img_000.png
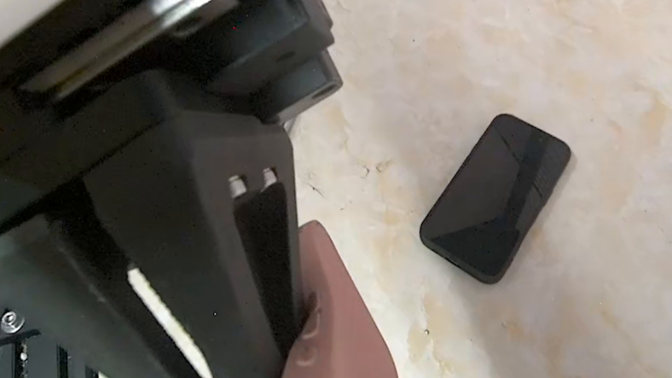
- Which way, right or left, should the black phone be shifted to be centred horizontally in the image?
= left
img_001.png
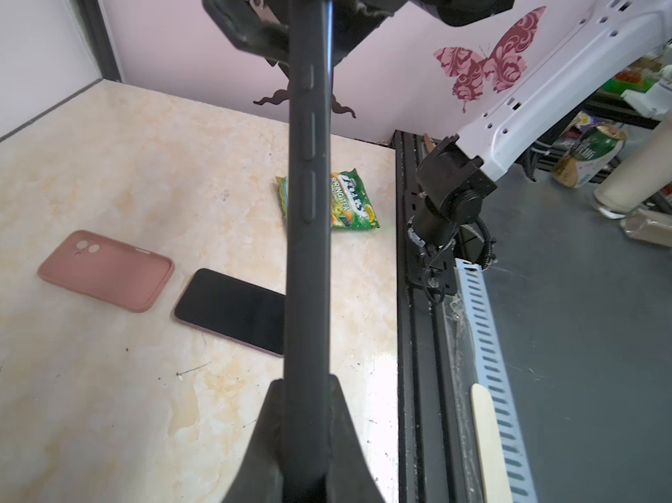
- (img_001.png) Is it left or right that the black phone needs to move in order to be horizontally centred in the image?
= right
